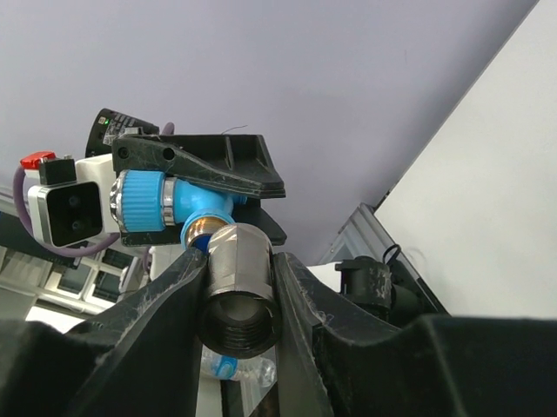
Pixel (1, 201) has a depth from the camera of 65.6 centimetres.
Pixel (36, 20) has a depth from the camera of 55.9 centimetres.
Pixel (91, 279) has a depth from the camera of 252.6 centimetres.
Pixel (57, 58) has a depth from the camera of 59.2 centimetres.
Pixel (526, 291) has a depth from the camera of 48.6 centimetres.
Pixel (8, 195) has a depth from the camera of 66.7 centimetres.
